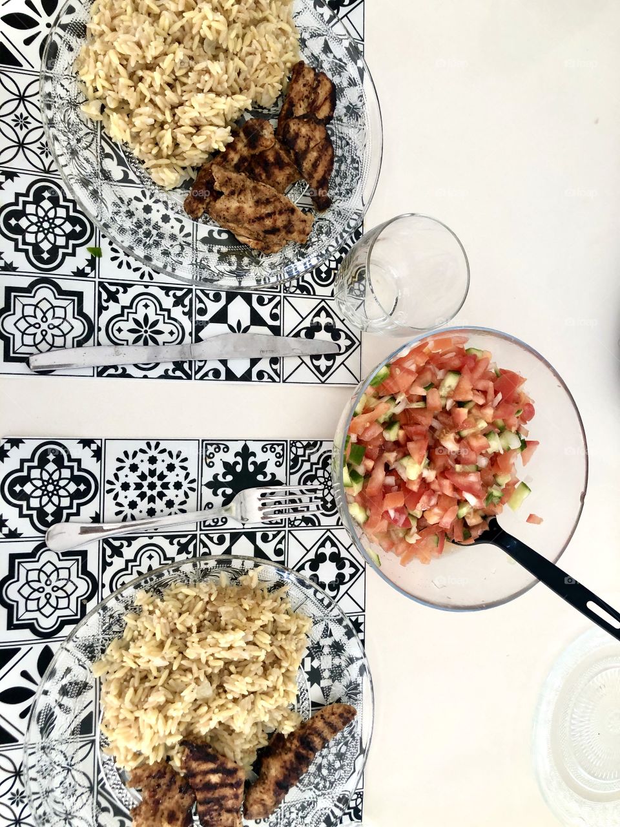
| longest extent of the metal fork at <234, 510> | 19.2 cm |
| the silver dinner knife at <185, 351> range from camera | 54.7 cm |
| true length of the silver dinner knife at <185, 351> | 20.5 cm |
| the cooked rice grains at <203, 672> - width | 15.0 cm |
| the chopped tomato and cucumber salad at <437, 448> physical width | 14.5 cm |
